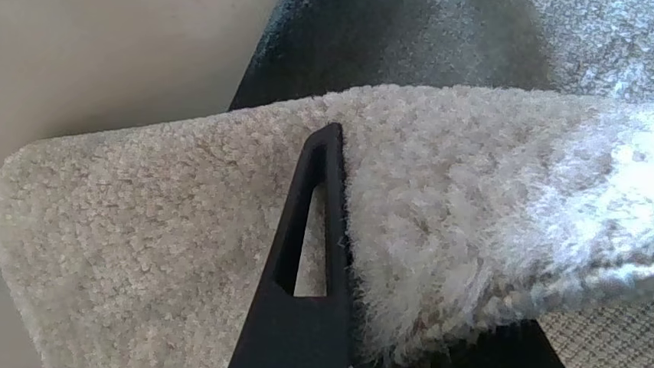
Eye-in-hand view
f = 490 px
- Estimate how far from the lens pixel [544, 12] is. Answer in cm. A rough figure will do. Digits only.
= 34
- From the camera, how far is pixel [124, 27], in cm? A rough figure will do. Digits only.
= 21
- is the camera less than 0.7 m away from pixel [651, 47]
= yes
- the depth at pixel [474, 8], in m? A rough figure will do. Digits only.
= 0.38
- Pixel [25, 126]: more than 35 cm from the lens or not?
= no
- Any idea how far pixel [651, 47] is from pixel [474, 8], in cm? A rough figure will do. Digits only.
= 13
